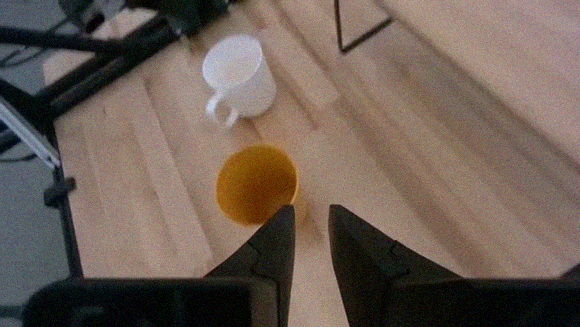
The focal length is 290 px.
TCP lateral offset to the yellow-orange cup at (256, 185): Left: 4.8 cm
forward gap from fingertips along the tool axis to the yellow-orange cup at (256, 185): 23.1 cm
